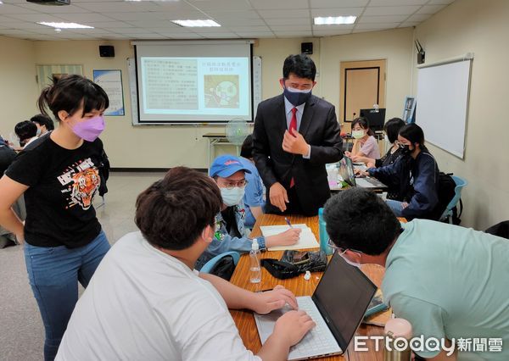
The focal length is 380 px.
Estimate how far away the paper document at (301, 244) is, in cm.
193.8
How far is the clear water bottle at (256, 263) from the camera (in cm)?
165.9
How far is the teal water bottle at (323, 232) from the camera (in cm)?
171.6
